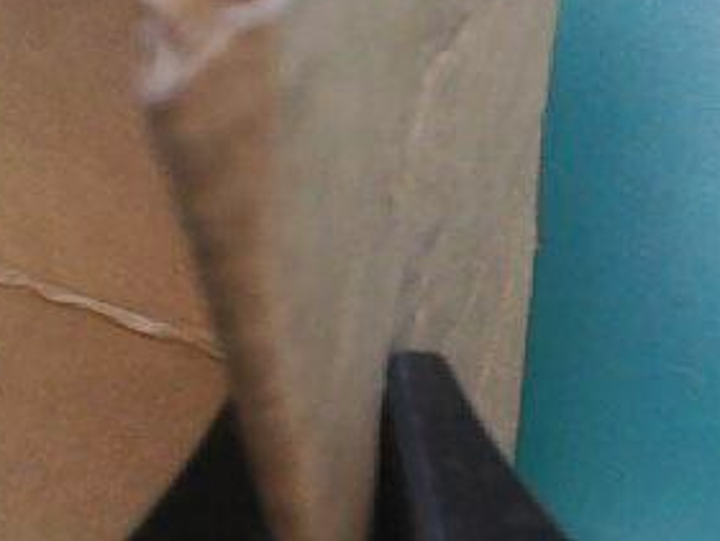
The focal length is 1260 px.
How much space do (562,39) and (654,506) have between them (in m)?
0.097

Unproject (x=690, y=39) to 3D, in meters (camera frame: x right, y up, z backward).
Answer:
(0.068, 0.048, -0.260)

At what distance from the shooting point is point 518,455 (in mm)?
270

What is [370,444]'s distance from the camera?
0.106 metres

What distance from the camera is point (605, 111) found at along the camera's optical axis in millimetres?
265

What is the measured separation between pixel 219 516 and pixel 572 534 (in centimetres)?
18.6

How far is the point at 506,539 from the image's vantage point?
89 millimetres

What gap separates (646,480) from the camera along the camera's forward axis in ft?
0.857

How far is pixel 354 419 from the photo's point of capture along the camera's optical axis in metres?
0.101

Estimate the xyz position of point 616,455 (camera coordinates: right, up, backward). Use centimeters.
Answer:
(5.1, -3.7, -26.3)

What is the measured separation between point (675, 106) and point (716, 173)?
0.052 feet

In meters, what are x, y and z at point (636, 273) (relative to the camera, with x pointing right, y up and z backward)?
(0.056, 0.000, -0.262)

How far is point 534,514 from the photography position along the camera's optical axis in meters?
0.093

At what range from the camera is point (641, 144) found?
262 mm

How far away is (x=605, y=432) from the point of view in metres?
0.264
